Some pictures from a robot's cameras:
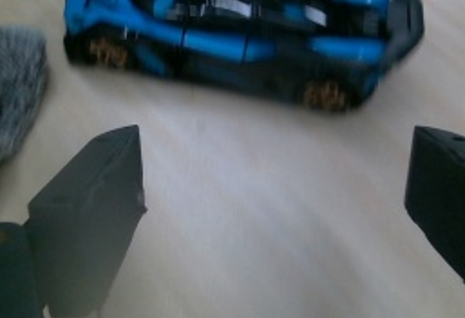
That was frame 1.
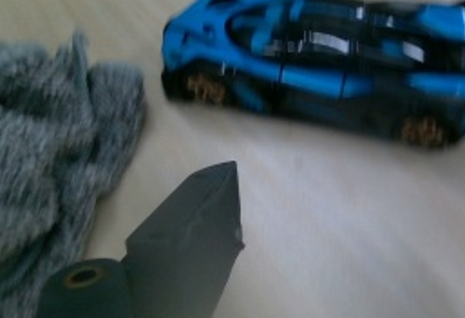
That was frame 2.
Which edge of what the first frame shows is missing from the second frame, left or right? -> right
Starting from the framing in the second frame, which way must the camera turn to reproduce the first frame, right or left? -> right
